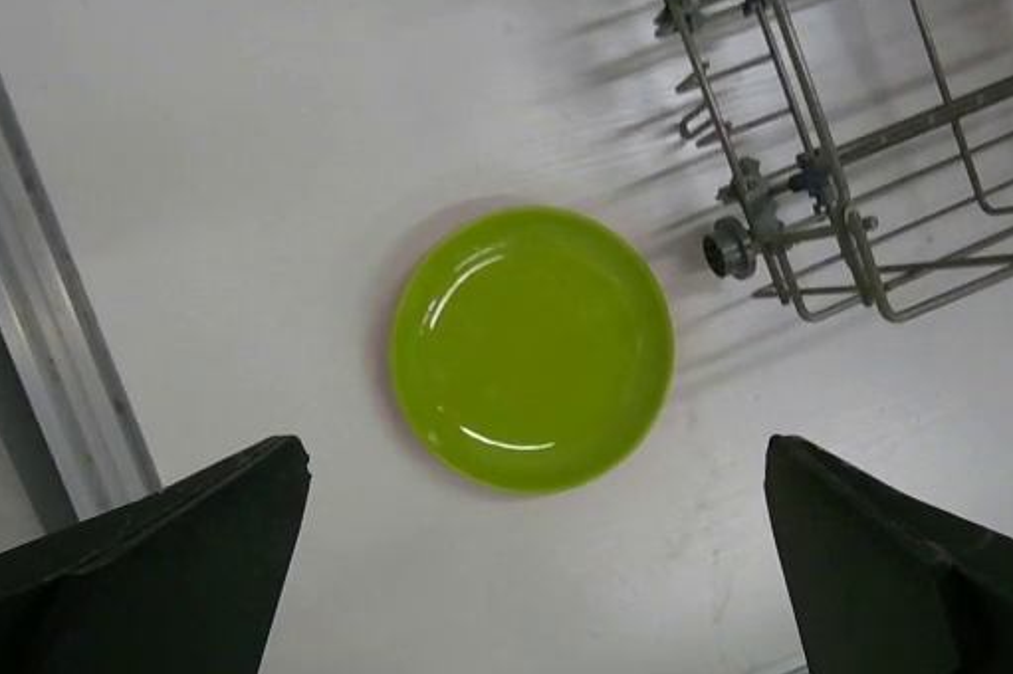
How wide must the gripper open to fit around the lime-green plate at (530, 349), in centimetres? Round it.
16 cm
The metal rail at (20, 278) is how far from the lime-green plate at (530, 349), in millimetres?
263 mm
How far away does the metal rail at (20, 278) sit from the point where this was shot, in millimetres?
391 mm
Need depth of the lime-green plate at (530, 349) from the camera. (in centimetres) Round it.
43 cm
